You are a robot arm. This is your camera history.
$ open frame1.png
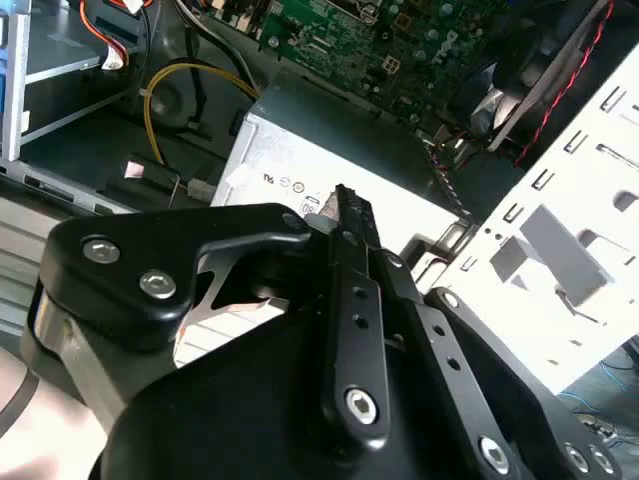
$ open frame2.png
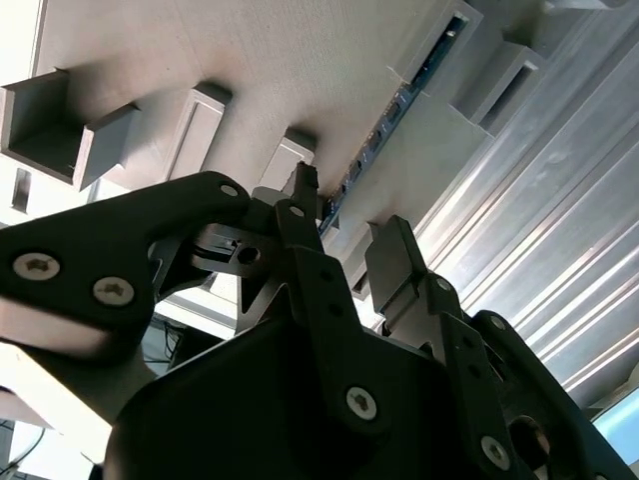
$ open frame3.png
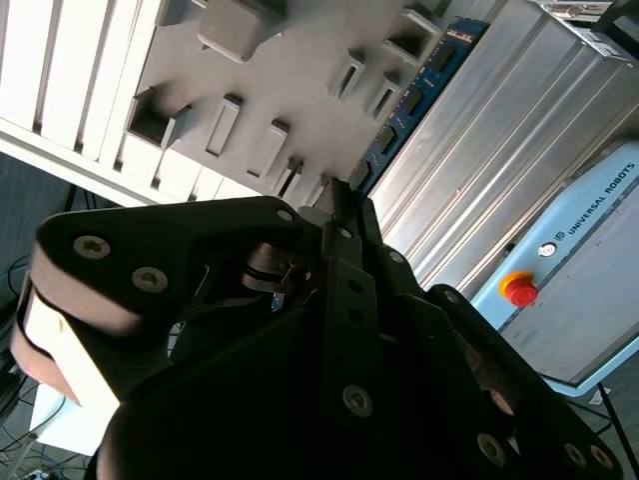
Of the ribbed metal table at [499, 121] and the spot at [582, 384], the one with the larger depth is the spot at [582, 384].
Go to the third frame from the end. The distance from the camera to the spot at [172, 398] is 0.060 meters.
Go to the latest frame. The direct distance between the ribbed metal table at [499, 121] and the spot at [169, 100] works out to 0.303 meters.
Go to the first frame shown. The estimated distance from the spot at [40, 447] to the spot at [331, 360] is 0.481 meters.
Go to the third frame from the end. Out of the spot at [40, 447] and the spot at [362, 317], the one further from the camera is the spot at [40, 447].
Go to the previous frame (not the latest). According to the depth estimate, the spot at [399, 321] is 0.128 meters from the camera.
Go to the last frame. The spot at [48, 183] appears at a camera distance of 1.318 meters.
